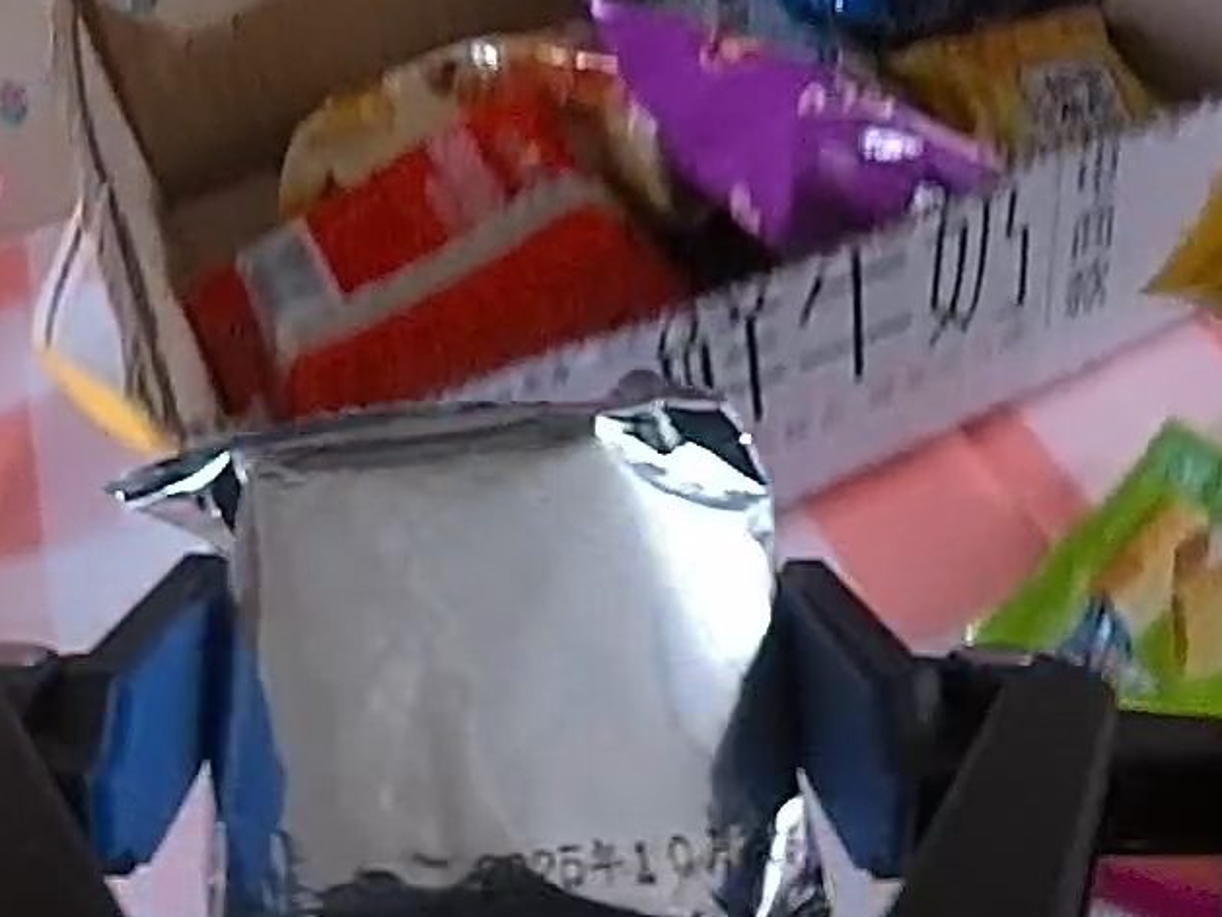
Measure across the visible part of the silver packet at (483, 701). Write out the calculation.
Actual size ≈ 5.2 cm
Edges: (219, 728), (781, 672)
Size in pixels = sqrt((781 - 219)^2 + (728 - 672)^2) = 565 px
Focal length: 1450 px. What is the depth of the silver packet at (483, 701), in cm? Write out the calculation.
Depth = focal length * actual size / size in pixels = 1450 * 5.2 / 565 = 13.3 cm
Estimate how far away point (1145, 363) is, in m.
0.32
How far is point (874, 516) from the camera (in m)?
0.30
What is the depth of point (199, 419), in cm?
24.6
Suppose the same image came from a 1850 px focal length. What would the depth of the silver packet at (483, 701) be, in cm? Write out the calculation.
Depth = focal length * actual size / size in pixels = 1850 * 5.2 / 565 = 17.0 cm
